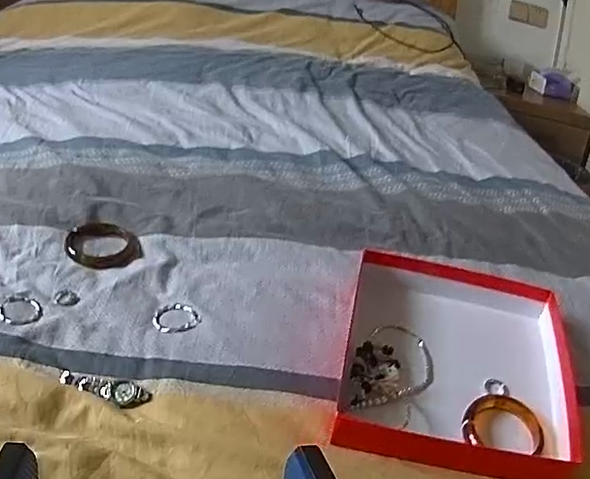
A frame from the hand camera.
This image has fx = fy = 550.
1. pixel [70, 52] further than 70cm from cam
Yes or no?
Yes
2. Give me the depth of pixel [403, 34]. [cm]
154.1cm
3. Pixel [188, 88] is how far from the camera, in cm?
104.9cm
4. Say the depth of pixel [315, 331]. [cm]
48.9cm
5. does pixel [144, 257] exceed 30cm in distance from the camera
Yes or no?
Yes
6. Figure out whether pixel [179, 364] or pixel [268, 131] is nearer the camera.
Pixel [179, 364]
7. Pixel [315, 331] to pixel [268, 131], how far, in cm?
47.6cm
